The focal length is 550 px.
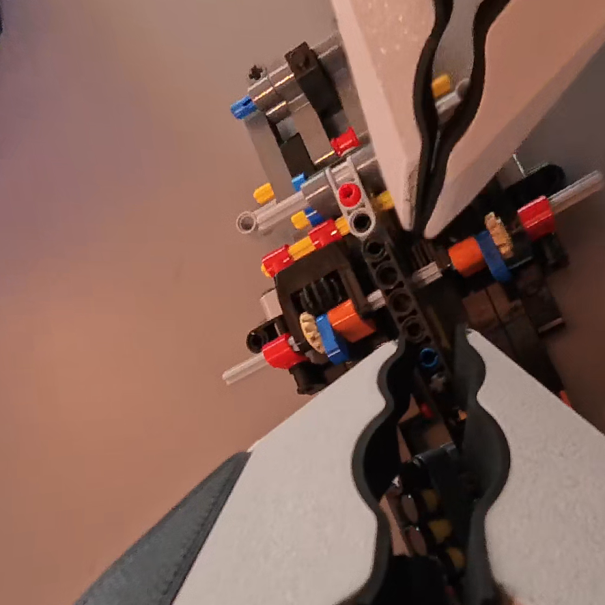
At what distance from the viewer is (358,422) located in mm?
99

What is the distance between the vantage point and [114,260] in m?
0.240

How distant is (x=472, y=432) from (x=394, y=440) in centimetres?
1.6

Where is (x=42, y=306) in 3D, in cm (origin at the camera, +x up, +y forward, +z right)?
(-0.6, 25.5, -9.9)

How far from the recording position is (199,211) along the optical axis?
8.81 inches

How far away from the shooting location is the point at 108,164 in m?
0.249

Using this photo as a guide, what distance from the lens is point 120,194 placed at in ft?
0.800

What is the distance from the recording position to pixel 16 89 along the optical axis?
0.924ft

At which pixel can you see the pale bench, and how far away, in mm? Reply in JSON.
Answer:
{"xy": [62, 383], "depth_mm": 244}

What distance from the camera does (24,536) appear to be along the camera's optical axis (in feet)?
0.791

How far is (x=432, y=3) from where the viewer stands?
0.361 ft

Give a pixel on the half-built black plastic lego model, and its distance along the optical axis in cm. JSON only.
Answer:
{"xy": [402, 270], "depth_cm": 14.4}

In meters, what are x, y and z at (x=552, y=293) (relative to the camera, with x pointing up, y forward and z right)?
(0.003, 0.147, 0.071)
